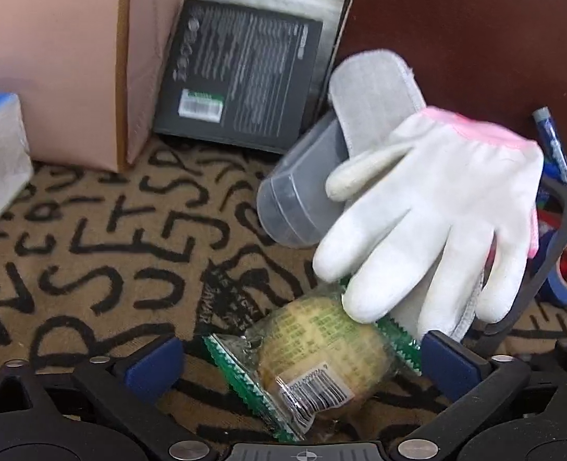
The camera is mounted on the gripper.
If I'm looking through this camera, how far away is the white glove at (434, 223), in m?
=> 0.174 metres.
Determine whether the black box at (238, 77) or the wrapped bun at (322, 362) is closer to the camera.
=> It looks like the wrapped bun is nearer.
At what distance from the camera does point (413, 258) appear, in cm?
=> Estimated at 16.5 centimetres.
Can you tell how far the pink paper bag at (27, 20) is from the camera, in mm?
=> The depth is 155 millimetres.
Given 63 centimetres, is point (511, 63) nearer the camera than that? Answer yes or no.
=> yes
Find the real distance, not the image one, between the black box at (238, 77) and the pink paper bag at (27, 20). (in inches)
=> I'd say 5.7 inches.
